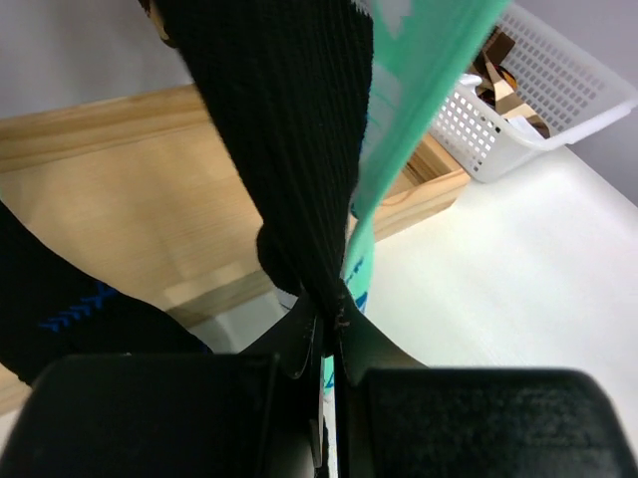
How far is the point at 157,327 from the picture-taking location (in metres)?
0.272

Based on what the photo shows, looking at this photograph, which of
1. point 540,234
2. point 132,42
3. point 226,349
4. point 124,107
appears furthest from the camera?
point 540,234

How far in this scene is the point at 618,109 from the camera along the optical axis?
46.2cm

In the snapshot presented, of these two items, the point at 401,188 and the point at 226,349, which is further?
the point at 401,188

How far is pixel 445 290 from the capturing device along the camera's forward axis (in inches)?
15.45

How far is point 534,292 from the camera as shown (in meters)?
0.414

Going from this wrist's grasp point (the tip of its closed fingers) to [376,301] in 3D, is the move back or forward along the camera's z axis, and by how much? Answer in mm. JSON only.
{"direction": "forward", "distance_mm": 221}

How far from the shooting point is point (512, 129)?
1.292 ft

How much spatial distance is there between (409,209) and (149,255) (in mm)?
250

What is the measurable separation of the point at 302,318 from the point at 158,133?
392 mm

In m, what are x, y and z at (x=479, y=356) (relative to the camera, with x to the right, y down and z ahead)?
(0.144, 0.108, 0.359)

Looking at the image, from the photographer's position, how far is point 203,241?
1.202 ft

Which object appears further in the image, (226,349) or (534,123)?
(534,123)

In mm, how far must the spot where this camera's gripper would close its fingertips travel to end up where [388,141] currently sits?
104

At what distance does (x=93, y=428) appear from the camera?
0.031 metres

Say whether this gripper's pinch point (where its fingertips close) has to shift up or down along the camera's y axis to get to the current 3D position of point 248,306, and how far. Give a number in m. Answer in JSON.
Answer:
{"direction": "down", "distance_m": 0.040}

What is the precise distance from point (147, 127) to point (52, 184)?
0.352 feet

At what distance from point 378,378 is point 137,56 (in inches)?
20.48

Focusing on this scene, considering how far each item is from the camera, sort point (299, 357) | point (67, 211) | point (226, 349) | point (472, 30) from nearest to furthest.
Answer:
point (299, 357), point (472, 30), point (226, 349), point (67, 211)

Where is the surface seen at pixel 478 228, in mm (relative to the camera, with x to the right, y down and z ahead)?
(179, -13, 450)

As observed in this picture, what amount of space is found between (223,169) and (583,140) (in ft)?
1.785

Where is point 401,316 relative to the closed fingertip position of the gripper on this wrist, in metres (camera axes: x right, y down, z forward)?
(0.072, 0.053, 0.217)

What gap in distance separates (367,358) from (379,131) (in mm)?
164

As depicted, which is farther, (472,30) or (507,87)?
(507,87)

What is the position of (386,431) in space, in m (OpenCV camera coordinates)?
(0.005, 0.015, 0.031)

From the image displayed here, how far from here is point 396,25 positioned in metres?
0.186

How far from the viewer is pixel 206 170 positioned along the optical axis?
41.4 centimetres
